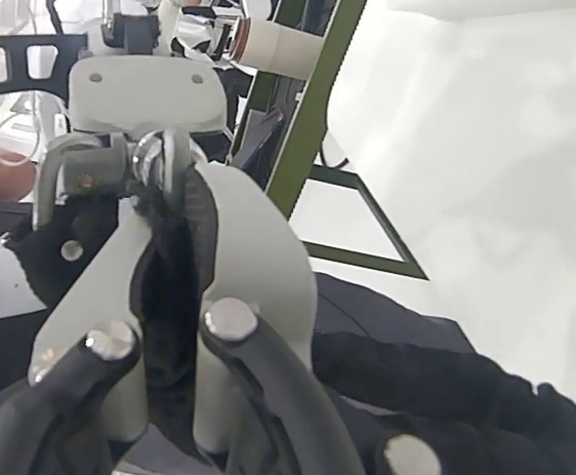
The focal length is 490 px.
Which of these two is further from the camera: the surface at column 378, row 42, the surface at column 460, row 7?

Between the surface at column 460, row 7 and the surface at column 378, row 42, the one that lies farther from the camera is the surface at column 378, row 42.

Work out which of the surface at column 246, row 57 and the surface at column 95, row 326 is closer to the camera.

Of the surface at column 246, row 57 and the surface at column 95, row 326, the lower depth value goes to the surface at column 95, row 326.

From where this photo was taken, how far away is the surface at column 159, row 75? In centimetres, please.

The surface at column 159, row 75 sits 18.1 cm from the camera.

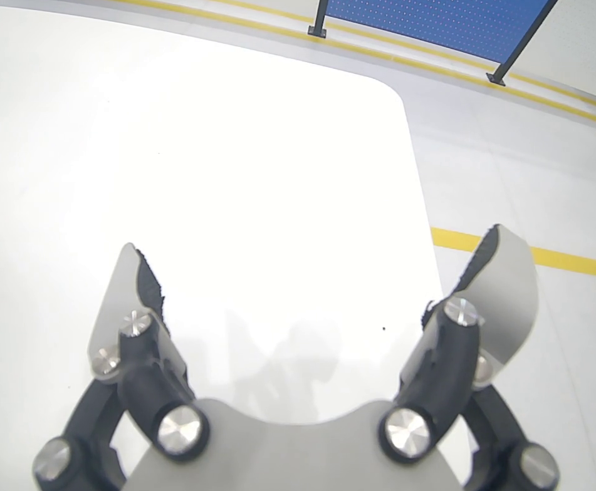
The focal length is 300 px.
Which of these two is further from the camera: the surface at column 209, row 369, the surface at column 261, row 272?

Between the surface at column 261, row 272 and the surface at column 209, row 369, the one that lies farther from the camera is the surface at column 261, row 272.

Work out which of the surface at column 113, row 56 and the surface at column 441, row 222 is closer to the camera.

Of the surface at column 113, row 56 and the surface at column 441, row 222, the lower depth value goes to the surface at column 113, row 56.

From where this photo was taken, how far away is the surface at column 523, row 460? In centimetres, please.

The surface at column 523, row 460 sits 6.6 cm from the camera.

